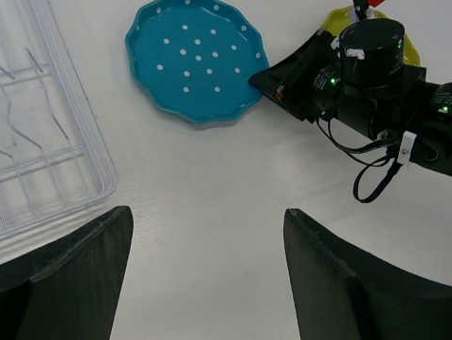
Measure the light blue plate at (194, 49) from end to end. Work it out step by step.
Real size ≈ 16.9 cm
Edges: (131, 27), (246, 81)
Apparent size = √((246 − 131)² + (81 − 27)²) = 127 px
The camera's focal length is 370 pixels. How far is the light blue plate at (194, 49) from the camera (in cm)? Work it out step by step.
Depth = focal length × real size / apparent size = 370 × 16.9 / 127 = 49.2 cm
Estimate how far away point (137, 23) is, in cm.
48.5
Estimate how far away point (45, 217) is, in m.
0.406
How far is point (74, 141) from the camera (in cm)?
44.2
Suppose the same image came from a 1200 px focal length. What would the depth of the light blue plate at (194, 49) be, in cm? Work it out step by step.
Depth = focal length × real size / apparent size = 1200 × 16.9 / 127 = 159.7 cm
